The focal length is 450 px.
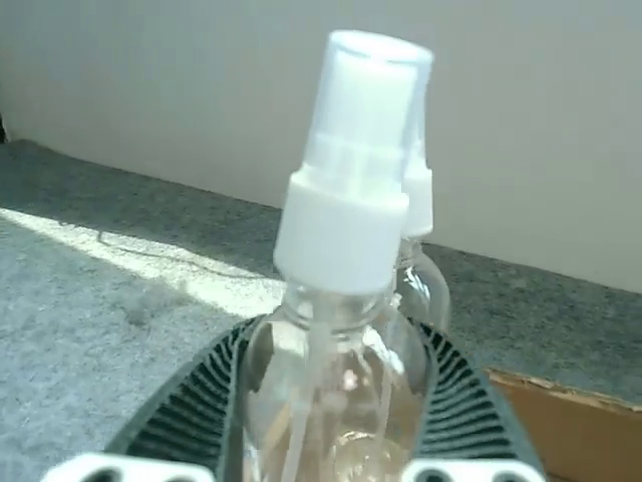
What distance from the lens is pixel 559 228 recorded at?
1.016 feet

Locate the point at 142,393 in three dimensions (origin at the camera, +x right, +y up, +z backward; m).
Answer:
(-0.089, -0.071, -0.214)

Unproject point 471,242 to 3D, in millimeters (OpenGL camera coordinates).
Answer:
(106, -1, -342)

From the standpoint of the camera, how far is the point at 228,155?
16.53 inches

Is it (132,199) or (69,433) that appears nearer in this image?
(69,433)

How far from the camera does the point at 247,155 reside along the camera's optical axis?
1.343 ft

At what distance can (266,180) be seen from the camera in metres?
0.410

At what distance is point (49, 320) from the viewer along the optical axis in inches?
10.27

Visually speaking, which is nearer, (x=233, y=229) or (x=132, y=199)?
(x=233, y=229)

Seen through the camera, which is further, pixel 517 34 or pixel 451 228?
pixel 451 228

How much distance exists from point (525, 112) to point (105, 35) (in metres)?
0.383

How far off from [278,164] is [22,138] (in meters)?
0.378

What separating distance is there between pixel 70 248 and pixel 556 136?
13.66 inches

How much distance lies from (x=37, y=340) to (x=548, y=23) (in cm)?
34.0

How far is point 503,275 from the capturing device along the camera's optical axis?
0.316 m

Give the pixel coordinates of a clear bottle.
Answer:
[336, 381]

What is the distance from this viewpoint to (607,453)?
0.166m

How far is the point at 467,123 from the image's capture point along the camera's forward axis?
310 mm
